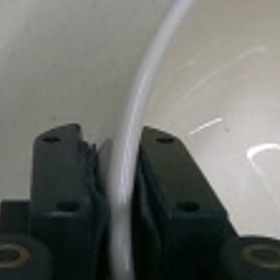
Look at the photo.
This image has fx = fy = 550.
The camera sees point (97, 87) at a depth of 6.2 inches.
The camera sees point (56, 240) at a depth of 3.1 inches.
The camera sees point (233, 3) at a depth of 4.5 inches.
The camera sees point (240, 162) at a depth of 6.0 inches.
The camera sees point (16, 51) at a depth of 6.0 inches.
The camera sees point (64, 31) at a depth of 6.2 inches.
